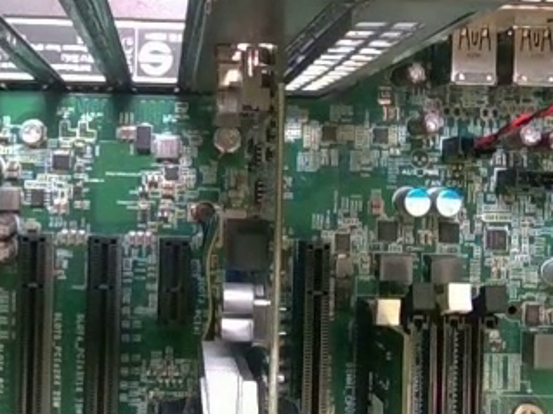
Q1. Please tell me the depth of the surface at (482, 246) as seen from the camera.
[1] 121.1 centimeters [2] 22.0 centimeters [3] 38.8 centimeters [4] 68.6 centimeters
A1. [2] 22.0 centimeters

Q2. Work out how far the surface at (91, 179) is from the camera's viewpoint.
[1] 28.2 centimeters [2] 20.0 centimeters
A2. [2] 20.0 centimeters

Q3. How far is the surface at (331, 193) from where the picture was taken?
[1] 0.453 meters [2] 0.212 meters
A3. [2] 0.212 meters

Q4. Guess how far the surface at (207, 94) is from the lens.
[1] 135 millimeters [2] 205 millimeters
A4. [2] 205 millimeters

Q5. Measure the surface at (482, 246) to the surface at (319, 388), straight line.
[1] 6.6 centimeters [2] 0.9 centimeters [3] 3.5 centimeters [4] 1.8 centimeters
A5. [1] 6.6 centimeters

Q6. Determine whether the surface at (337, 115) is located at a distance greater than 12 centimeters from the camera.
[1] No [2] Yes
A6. [2] Yes

